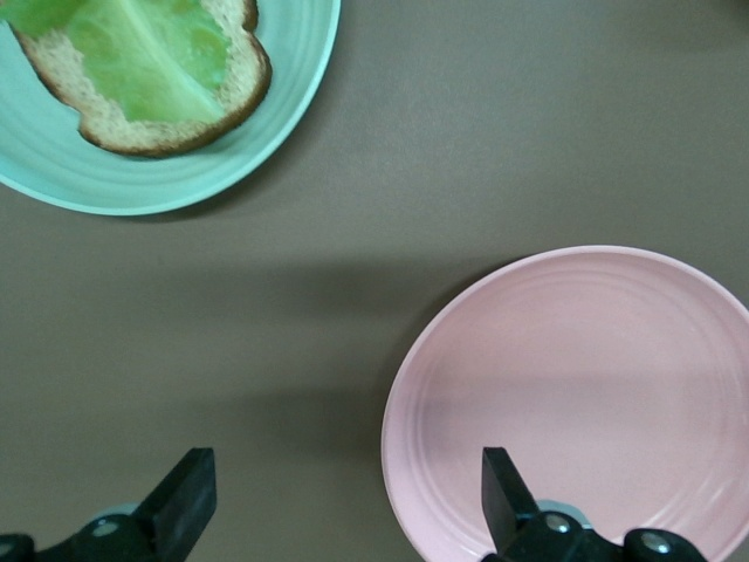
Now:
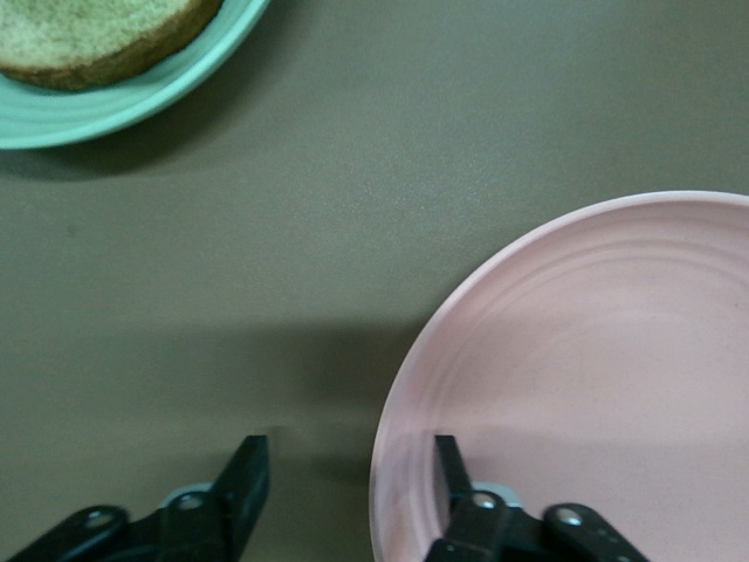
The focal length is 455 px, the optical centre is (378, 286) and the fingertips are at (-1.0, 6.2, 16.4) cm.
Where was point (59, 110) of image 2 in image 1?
[149, 173]
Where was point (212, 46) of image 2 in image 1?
[263, 129]
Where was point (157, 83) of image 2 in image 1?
[221, 153]
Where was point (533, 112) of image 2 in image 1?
[505, 170]
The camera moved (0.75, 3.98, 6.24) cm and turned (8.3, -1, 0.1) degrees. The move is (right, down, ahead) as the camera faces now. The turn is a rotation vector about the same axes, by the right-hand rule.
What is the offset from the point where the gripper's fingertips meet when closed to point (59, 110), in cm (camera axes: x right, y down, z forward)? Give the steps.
In image 1: (149, 173)
Lens distortion: small
Without the rotation = (149, 173) rotated by (-8.3, 1, -0.1) degrees = (164, 242)
Disparity in y = 242 − 110 = 132 px
Pixels from centre = 242 − 286 = -44 px
Depth = (focal length × move down − pixels from centre × move ahead) ÷ disparity = (455 × 3.98 − (-44) × 6.24) ÷ 132 = (1810.9 − (-274.56)) ÷ 132 = 2085.46 ÷ 132 = 15.8 cm
Right of the camera ≈ -11.2 cm
Down from the camera ≈ -6.2 cm
Offset = (right, down, depth) − fingertips = (-11.2, -6.2, 15.8) − (-1.0, 6.2, 16.4) = (-10.2, -12.4, -0.6) cm
If I closed now, would that point be between the fingertips? no
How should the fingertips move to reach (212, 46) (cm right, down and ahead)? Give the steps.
In image 1: (263, 129)
Lens distortion: small
Without the rotation = (263, 129) rotated by (-8.3, 1, -0.1) degrees = (275, 200)
Disparity in y = 200 − 46 = 154 px
Pixels from centre = 200 − 286 = -86 px
Depth = (focal length × move down − pixels from centre × move ahead) ÷ disparity = (455 × 3.98 − (-86) × 6.24) ÷ 154 = (1810.9 − (-536.64)) ÷ 154 = 2347.54 ÷ 154 = 15.2 cm
Right of the camera = (x − centre x) × depth ÷ focal length = (212 − 378) × 15.2 ÷ 455 = -5.5 cm
Down from the camera = (y − centre y) × depth ÷ focal length = (46 − 286) × 15.2 ÷ 455 = -8.0 cm
Offset = (right, down, depth) − fingertips = (-5.5, -8.0, 15.2) − (-1.0, 6.2, 16.4) = (-4.5, -14.2, -1.2) cm
If I closed now, would that point be between the fingertips? no
